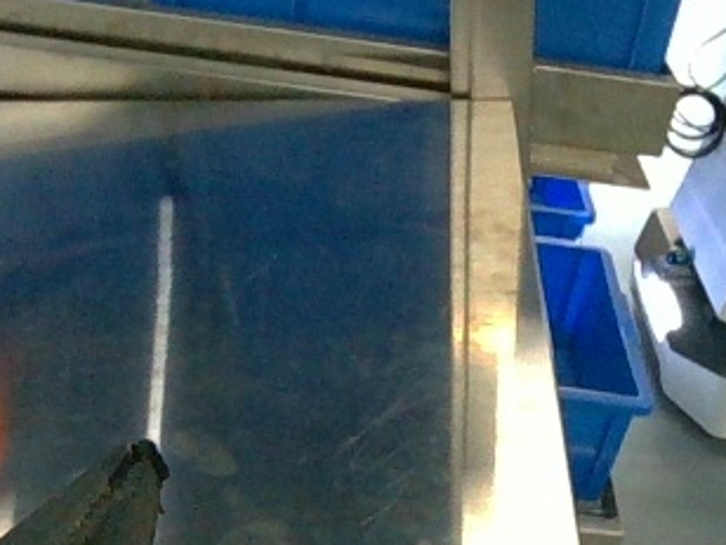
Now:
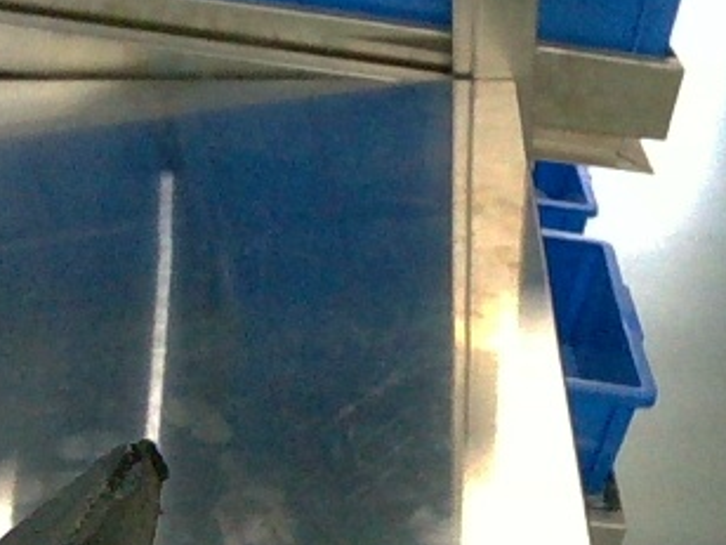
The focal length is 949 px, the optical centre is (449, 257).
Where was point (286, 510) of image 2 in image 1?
out of view
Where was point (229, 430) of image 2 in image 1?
[233, 463]
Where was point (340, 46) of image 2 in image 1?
[339, 65]
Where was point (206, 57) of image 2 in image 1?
[206, 78]
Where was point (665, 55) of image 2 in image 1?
[661, 72]
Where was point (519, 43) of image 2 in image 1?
[516, 61]
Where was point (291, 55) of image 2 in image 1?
[290, 75]
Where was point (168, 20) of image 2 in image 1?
[169, 40]
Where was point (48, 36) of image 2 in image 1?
[50, 57]
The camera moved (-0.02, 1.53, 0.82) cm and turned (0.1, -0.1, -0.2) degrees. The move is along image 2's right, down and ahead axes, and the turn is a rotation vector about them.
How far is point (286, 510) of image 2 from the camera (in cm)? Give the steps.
In image 1: out of view, so can't triangulate
Depth ≈ 35.0 cm
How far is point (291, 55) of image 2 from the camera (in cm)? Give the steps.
In image 1: (290, 75)
Lens distortion: small
With the camera's turn undone = (290, 75) rotated by (-0.1, 0.1, 0.2) degrees = (292, 76)
Shift in y = 76 − 55 = 21 px
Pixels from centre = 76 − 257 = -181 px
Depth = (focal length × move down − pixels from centre × move ahead) ÷ shift = (949 × 1.53 − (-181) × 0.82) ÷ 21 = (1451.97 − (-148.42)) ÷ 21 = 1600.39 ÷ 21 = 76.2 cm
